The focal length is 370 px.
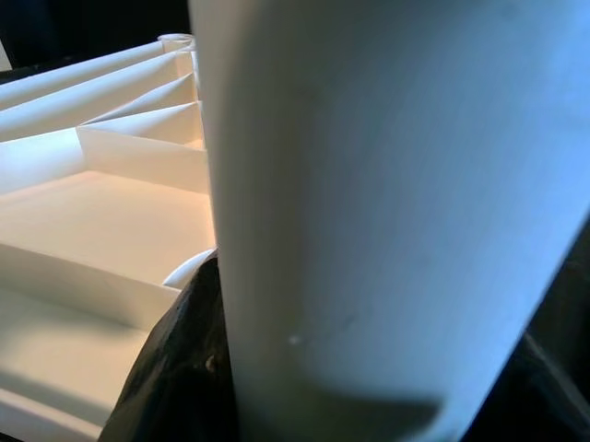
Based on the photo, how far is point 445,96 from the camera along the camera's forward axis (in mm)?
44

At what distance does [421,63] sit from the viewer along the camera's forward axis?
0.141ft

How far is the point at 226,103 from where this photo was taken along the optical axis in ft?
0.171

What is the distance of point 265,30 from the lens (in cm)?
4.5

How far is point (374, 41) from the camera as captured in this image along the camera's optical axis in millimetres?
42

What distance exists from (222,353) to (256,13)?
1.93 inches

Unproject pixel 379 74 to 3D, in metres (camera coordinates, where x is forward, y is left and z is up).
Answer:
(0.044, -0.010, 0.017)

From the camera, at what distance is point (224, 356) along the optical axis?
5.9 cm

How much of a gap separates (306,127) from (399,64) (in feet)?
0.043

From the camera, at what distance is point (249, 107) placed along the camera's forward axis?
50mm

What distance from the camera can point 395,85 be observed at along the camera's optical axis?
44 millimetres

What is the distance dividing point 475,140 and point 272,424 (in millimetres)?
53

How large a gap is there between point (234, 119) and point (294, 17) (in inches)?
0.61

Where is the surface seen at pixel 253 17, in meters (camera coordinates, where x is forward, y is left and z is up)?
(0.045, 0.005, 0.024)

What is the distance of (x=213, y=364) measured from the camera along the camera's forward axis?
57mm

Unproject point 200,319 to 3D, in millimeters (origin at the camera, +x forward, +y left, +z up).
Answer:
(61, 16, -17)
